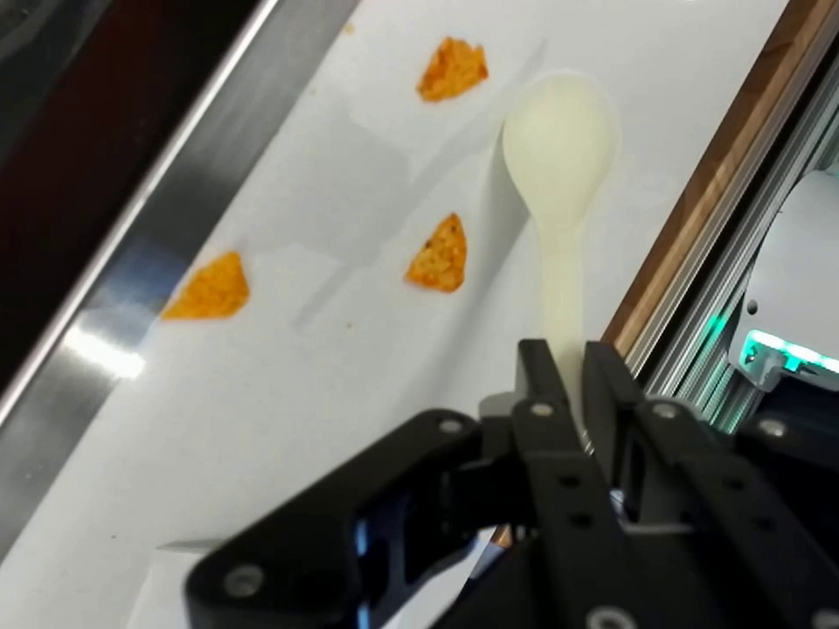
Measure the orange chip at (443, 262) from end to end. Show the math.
Real size: about 2.2 cm
Endpoints: (426, 287), (464, 234)
Size in pixels = sqrt((464 - 426)^2 + (287 - 234)^2) = 65 px
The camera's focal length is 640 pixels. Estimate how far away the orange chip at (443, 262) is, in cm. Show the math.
Depth = focal length * real size / size in pixels = 640 * 2.2 / 65 = 21.7 cm
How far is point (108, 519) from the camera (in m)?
0.152
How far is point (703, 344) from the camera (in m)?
0.448
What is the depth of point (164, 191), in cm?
13.4
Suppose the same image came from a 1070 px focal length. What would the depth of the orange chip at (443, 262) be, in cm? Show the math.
Depth = focal length * real size / size in pixels = 1070 * 2.2 / 65 = 36.2 cm
